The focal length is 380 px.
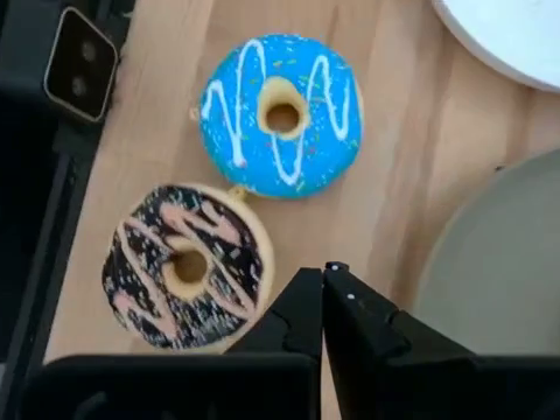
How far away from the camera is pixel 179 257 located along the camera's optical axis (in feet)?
0.58

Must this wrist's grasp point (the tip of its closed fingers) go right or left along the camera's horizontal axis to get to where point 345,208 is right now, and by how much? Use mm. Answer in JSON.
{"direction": "right", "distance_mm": 23}

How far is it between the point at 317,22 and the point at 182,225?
0.14 meters

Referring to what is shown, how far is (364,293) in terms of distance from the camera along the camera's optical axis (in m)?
0.08

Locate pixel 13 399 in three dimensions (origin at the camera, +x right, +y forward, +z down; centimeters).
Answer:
(-14.0, 19.8, 10.0)

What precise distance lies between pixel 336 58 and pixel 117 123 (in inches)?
4.83

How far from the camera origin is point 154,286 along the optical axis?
173 mm

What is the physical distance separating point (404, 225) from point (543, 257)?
7.1 centimetres

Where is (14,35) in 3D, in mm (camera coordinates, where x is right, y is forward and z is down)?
(-113, 160, -74)

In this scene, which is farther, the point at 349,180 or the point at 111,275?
the point at 349,180

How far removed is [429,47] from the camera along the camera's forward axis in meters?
0.21

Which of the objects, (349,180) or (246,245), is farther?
(349,180)

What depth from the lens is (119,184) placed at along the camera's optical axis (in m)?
0.21

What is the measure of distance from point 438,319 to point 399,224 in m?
0.05

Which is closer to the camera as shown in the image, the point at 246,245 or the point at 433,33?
the point at 246,245

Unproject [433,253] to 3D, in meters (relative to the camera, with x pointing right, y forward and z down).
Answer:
(0.073, 0.177, 0.021)

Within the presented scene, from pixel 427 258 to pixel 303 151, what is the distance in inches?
3.47

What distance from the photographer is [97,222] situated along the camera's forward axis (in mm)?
204

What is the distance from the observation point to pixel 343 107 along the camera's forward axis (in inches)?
6.88

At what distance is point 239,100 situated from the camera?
0.575 feet

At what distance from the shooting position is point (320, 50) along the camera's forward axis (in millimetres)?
177

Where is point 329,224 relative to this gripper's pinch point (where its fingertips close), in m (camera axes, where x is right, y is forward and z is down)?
(0.014, 0.091, -0.011)

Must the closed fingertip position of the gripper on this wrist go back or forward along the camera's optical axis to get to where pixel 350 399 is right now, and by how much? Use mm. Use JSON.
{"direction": "back", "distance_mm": 34}

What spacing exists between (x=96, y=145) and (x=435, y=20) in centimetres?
19.9

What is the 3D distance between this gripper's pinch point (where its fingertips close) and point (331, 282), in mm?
22
